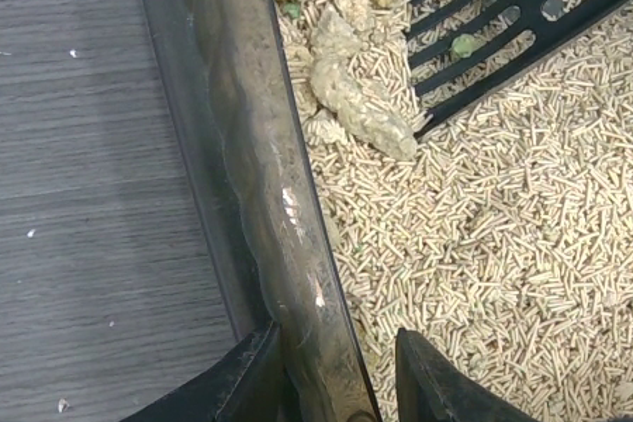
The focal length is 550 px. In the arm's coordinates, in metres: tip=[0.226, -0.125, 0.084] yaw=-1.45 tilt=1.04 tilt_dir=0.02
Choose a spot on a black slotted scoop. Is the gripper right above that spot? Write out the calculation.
Black slotted scoop: pixel (502, 0)
Going straight down, the gripper lands at: (336, 336)
Error right in the image ≈ 0.069 m
Error up in the image ≈ 0.133 m
Image right, in the arm's axes = (cos(yaw), sin(yaw)) = (cos(-1.45), sin(-1.45)) = (0.121, -0.993)
Image up, in the arm's axes = (-sin(yaw), cos(yaw)) = (0.993, 0.121)
Move = error right × image right + error up × image up = 0.069 × (0.121, -0.993) + 0.133 × (0.993, 0.121) = (0.140, -0.052) m
Target = tip + move = (0.226, -0.125) + (0.140, -0.052) = (0.366, -0.177) m
Distance to move = √(0.140² + (-0.052)²) = 0.149 m
Lined up (within 0.02 m)? 0.149 ≥ 0.02, so no
